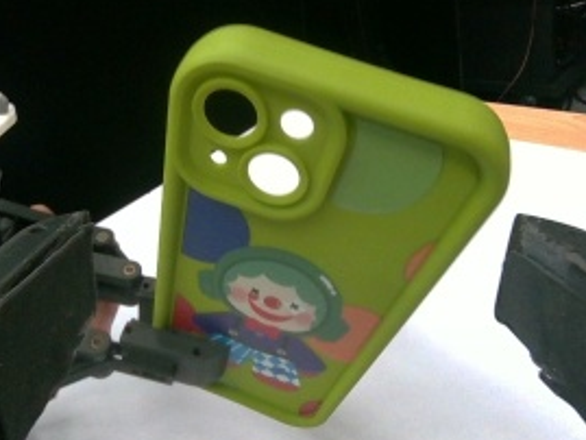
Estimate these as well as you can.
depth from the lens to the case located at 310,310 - 14.1 centimeters
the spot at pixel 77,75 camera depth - 101.1 centimeters
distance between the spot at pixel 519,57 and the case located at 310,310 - 161.9 centimeters
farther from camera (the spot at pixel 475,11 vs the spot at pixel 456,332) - the spot at pixel 475,11
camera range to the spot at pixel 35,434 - 31.7 centimeters
